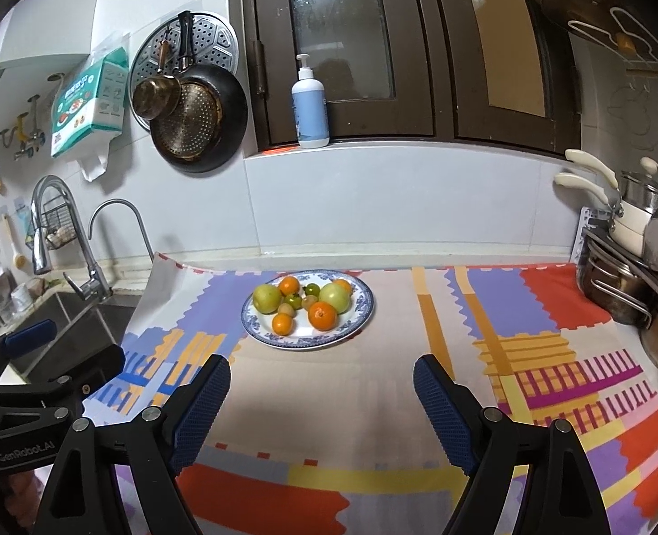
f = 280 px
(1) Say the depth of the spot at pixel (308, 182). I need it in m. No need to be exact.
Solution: 0.49 m.
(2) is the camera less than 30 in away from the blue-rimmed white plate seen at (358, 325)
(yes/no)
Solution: Yes.
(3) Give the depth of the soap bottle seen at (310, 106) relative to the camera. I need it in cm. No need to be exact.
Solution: 43 cm.
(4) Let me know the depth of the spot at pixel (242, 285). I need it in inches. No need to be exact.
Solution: 21 in.
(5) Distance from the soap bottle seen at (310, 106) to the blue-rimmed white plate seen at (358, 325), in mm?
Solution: 376 mm.
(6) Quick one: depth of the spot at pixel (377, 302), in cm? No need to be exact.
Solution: 45 cm.
